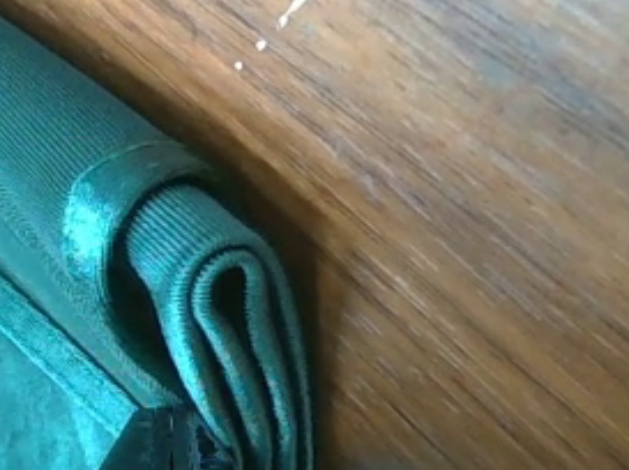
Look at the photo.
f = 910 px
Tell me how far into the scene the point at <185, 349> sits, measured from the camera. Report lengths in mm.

It's 107 millimeters away.

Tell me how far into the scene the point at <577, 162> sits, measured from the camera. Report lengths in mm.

It's 75 millimeters away.

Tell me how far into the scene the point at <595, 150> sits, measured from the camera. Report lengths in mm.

It's 73 millimeters away.

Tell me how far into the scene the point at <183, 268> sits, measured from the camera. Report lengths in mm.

It's 103 millimeters away.

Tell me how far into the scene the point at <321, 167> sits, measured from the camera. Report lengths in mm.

It's 98 millimeters away.

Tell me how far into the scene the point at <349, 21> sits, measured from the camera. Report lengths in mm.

It's 86 millimeters away.

